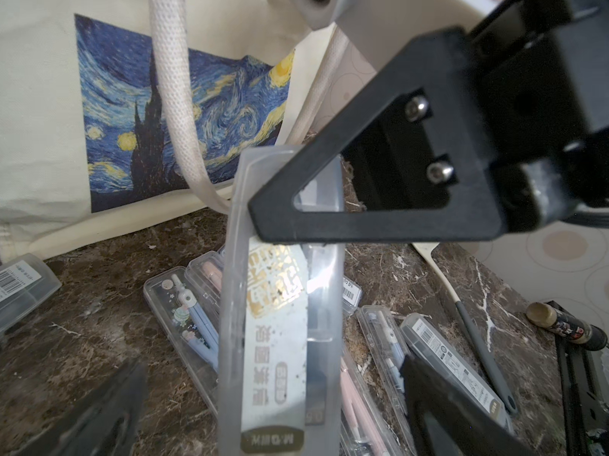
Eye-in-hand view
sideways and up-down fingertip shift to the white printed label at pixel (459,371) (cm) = right: 21.8, down: 18.6
